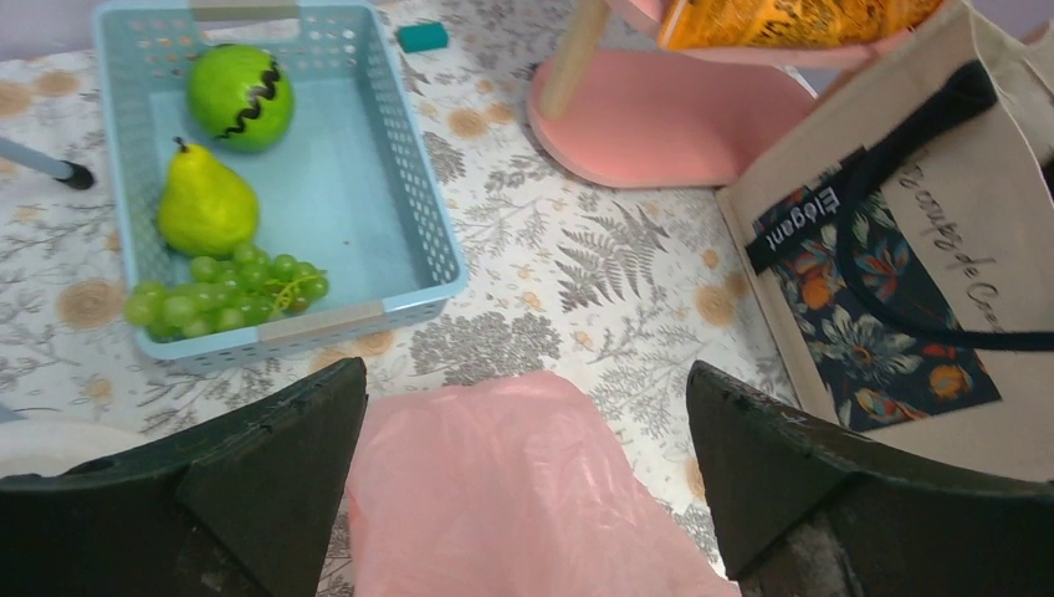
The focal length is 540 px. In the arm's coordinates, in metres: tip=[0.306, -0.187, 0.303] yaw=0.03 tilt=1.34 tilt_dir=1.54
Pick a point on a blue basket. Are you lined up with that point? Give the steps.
Blue basket: at (353, 210)
Going straight down, the gripper lands at: (455, 453)
Gap right in the image: about -0.083 m
Gap up in the image: about 0.235 m
Image right, in the arm's axes = (cos(yaw), sin(yaw)) = (cos(0.03), sin(0.03)) = (1.000, 0.030)
Image up, in the arm's axes = (-sin(yaw), cos(yaw)) = (-0.030, 1.000)
Move = gap right * image right + gap up * image up = -0.083 * (1.000, 0.030) + 0.235 * (-0.030, 1.000) = (-0.090, 0.233) m
New position = tip + move = (0.306, -0.187) + (-0.090, 0.233) = (0.216, 0.046) m
Distance to move = sqrt((-0.090)^2 + 0.233^2) = 0.250 m
Lined up (within 0.02 m)? 0.250 >= 0.02, so no
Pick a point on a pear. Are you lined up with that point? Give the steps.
Pear: at (210, 205)
Going straight down, the gripper lands at: (455, 453)
Gap right in the image: about -0.172 m
Gap up in the image: about 0.177 m
Image right, in the arm's axes = (cos(yaw), sin(yaw)) = (cos(0.03), sin(0.03)) = (1.000, 0.030)
Image up, in the arm's axes = (-sin(yaw), cos(yaw)) = (-0.030, 1.000)
Move = gap right * image right + gap up * image up = -0.172 * (1.000, 0.030) + 0.177 * (-0.030, 1.000) = (-0.177, 0.172) m
New position = tip + move = (0.306, -0.187) + (-0.177, 0.172) = (0.129, -0.015) m
Distance to move = sqrt((-0.177)^2 + 0.172^2) = 0.247 m
Lined up (within 0.02 m)? 0.247 >= 0.02, so no
